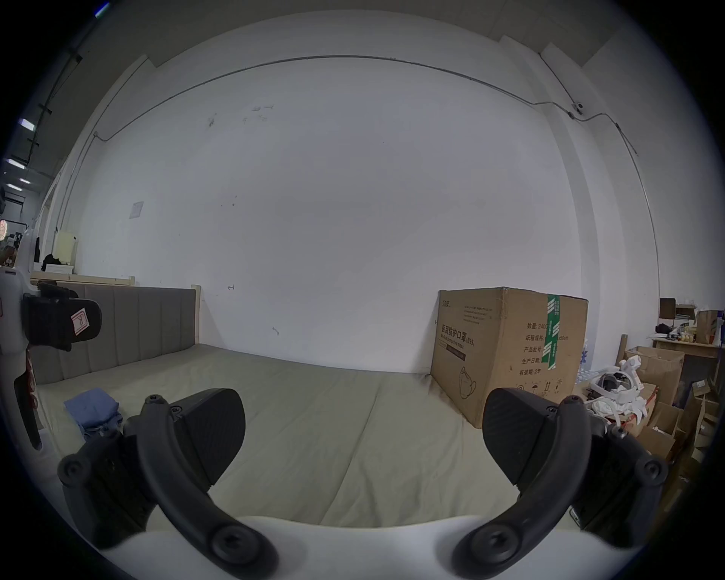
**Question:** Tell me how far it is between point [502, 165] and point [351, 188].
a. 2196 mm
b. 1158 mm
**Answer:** b.

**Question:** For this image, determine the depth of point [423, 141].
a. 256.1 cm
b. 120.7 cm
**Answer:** b.

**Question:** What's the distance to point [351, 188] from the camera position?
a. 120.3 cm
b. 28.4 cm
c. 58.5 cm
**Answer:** a.

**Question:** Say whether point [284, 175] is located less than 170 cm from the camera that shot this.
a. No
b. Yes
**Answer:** b.

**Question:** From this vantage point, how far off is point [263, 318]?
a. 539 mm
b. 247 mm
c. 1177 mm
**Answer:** c.

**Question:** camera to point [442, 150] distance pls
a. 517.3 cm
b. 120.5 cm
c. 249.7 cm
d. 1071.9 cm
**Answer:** b.

